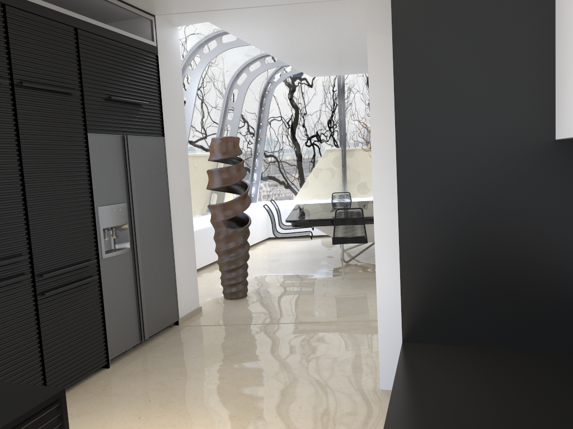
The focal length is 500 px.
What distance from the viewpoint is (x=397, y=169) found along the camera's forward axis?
165 centimetres

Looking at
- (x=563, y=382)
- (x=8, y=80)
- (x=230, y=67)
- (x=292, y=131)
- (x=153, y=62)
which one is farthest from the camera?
(x=292, y=131)

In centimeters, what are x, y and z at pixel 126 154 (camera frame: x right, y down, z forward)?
(-131, -49, 404)

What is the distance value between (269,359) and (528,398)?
2.73 meters

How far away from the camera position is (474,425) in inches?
45.8

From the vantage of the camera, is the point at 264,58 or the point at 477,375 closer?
the point at 477,375

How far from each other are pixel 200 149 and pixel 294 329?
4185mm

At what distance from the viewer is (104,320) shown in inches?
149

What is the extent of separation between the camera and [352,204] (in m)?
8.33

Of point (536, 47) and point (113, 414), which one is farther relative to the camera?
point (113, 414)

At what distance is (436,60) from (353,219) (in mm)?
4595

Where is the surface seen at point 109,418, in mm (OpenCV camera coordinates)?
(-1081, 1252, 3038)

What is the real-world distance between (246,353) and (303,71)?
16.5ft

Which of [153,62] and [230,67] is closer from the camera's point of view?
[153,62]

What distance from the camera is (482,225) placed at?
159 cm

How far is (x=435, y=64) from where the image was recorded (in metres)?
1.58

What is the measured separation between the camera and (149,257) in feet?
14.3

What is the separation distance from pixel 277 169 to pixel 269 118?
1.05 meters

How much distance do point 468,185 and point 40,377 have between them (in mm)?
2939

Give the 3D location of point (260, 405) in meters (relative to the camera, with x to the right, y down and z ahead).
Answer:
(-0.16, 1.20, 3.10)

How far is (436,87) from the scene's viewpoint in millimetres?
1589

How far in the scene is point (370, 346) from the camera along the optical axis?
157 inches

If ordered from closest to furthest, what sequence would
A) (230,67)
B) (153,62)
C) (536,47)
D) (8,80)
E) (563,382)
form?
(563,382) < (536,47) < (8,80) < (153,62) < (230,67)
